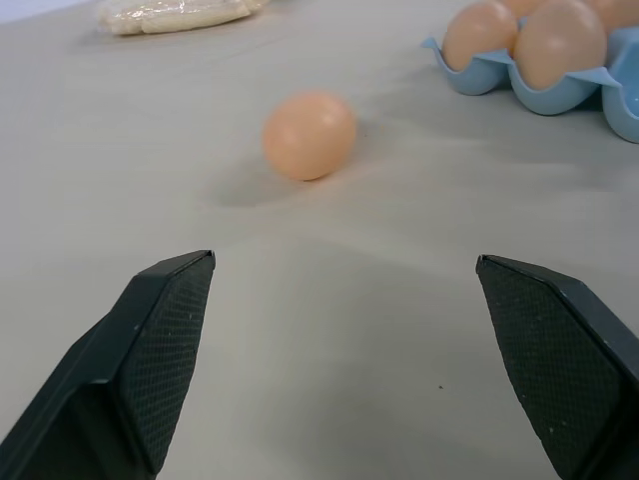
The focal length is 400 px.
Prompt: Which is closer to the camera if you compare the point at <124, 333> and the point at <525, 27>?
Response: The point at <124, 333>.

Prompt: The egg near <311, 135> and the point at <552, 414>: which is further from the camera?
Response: The egg near <311, 135>.

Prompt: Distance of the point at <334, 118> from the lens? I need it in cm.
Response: 18.4 centimetres.

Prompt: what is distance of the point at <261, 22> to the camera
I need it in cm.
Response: 44.5 centimetres.

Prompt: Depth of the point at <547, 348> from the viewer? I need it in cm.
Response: 7.3 centimetres.

